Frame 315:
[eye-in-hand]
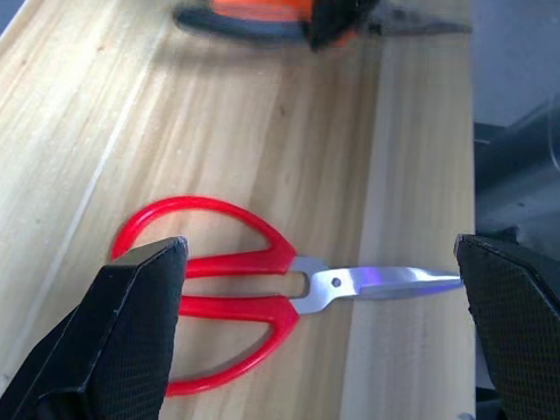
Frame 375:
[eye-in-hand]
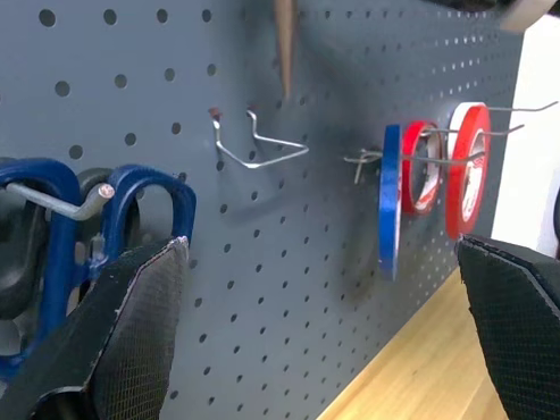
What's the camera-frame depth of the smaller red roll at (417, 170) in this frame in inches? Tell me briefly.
It's about 16 inches away.
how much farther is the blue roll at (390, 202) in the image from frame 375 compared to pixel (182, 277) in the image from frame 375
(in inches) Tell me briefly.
Just about 8 inches.
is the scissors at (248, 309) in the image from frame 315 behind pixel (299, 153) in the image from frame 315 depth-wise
No
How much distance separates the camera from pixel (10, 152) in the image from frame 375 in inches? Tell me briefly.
Roughly 6 inches.
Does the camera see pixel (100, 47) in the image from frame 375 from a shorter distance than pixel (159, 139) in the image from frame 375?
Yes
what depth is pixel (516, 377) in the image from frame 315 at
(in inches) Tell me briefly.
Estimated at 3 inches.
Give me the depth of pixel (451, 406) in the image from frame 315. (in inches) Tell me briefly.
Looks like 7 inches.
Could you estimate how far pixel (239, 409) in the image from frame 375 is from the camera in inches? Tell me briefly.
Close to 12 inches.
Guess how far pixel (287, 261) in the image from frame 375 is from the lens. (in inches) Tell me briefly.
12 inches from the camera.
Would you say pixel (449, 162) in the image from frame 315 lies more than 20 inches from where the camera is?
No
